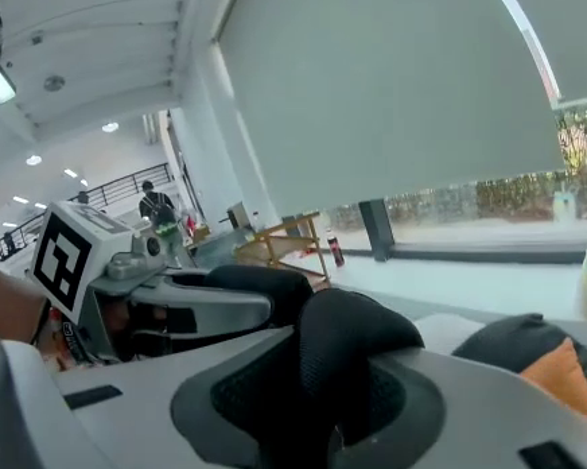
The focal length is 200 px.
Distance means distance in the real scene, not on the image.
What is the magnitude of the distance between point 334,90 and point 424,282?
103.4cm

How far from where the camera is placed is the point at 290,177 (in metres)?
1.474

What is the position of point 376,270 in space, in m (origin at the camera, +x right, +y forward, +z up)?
(0.460, 1.075, -0.203)

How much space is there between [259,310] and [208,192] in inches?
108.79

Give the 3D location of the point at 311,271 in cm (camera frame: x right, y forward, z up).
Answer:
(11.0, 123.5, -22.8)

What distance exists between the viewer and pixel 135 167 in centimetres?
549.3

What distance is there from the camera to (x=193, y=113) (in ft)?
6.796

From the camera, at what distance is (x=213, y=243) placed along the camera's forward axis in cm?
159.6

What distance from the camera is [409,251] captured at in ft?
3.302

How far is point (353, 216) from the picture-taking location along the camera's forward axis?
142.6 cm

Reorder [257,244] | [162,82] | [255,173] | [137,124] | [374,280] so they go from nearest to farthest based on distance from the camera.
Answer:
[374,280] → [257,244] → [255,173] → [162,82] → [137,124]

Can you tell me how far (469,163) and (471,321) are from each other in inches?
21.46

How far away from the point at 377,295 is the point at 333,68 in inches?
45.47

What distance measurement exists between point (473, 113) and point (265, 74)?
4.451 feet

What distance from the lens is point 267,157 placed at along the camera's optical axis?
1.617m

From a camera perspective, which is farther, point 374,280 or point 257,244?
point 257,244

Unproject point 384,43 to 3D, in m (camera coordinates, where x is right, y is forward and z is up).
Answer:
(0.364, 0.600, 0.796)

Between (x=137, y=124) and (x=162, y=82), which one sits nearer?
(x=162, y=82)

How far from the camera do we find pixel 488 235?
0.721m

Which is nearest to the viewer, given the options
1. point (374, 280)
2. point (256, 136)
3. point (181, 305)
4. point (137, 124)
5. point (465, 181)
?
point (181, 305)

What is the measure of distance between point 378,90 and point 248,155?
1.367m

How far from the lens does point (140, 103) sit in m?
2.018

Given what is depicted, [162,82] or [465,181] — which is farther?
[162,82]
